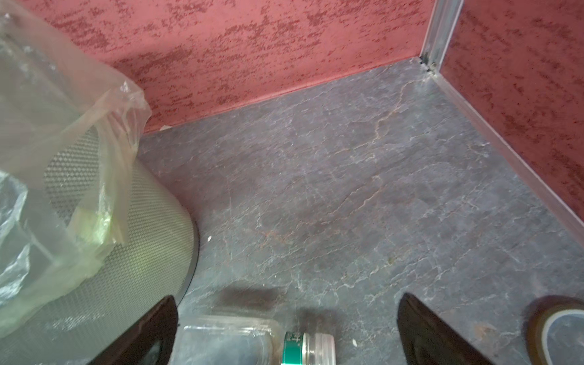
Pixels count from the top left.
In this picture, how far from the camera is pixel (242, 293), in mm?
Its depth is about 297 mm.
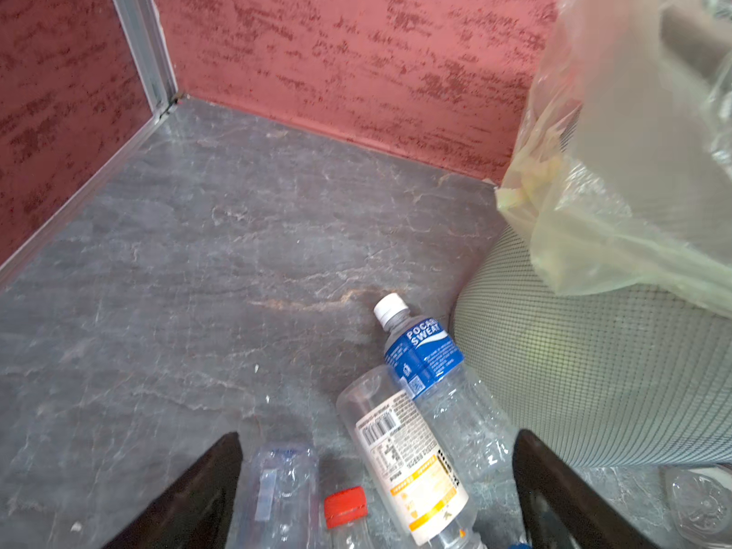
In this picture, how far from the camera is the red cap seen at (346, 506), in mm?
Its depth is about 214 mm.
